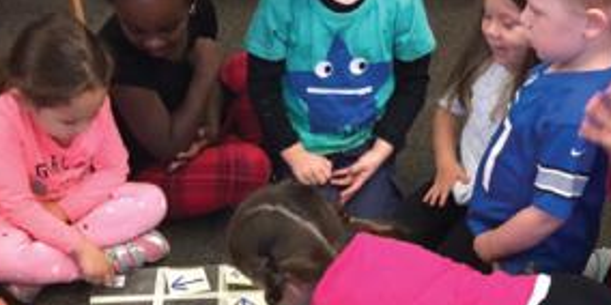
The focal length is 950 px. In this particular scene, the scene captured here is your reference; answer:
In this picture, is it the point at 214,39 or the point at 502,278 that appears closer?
the point at 502,278

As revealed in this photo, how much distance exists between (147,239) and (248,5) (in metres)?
1.10

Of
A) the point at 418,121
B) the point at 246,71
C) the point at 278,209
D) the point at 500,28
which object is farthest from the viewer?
the point at 418,121

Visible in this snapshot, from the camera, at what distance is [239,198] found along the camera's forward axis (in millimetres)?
2004

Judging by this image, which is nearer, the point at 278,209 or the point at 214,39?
the point at 278,209

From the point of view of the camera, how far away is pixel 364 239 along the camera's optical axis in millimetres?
1351

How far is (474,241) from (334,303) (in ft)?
1.40

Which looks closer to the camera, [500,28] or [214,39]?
[500,28]

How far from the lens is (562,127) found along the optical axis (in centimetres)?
140

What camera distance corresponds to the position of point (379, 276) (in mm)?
1308

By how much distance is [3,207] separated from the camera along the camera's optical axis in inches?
69.3

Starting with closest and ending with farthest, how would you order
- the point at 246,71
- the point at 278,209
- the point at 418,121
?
the point at 278,209
the point at 246,71
the point at 418,121

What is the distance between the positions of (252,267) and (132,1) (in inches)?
23.3

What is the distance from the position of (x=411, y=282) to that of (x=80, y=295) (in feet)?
2.62

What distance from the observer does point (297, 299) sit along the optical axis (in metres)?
1.37

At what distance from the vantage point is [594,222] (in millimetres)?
1553

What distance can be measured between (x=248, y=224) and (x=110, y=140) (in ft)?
1.89

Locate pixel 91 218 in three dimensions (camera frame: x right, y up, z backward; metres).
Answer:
(-0.42, -0.13, -1.82)

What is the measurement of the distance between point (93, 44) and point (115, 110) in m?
0.27

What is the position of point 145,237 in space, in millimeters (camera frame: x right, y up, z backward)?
(-320, -169, -1869)

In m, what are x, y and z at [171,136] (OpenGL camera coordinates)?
(-0.27, 0.03, -1.89)

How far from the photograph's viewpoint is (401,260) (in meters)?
1.34

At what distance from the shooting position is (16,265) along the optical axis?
1753 mm
